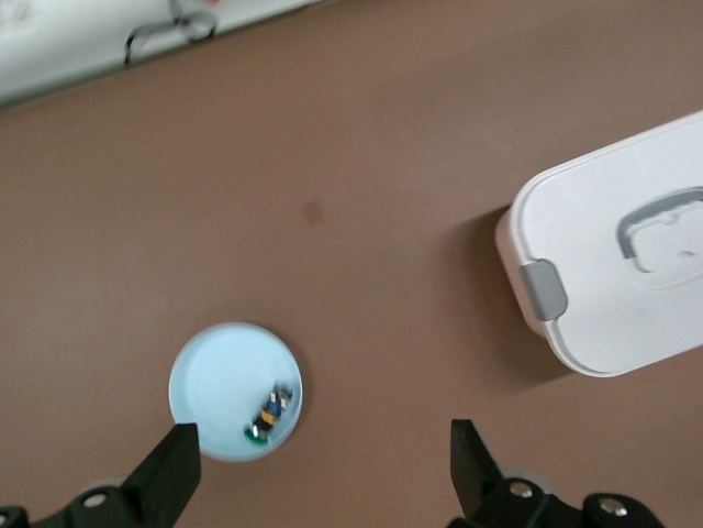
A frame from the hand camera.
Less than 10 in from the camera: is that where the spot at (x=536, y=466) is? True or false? False
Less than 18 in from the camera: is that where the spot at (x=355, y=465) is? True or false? False
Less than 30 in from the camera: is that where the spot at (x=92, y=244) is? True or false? True
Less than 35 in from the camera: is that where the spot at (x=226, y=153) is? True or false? True
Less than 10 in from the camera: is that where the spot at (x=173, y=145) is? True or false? False
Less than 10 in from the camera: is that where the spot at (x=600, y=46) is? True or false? False
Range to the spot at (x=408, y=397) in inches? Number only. 23.9
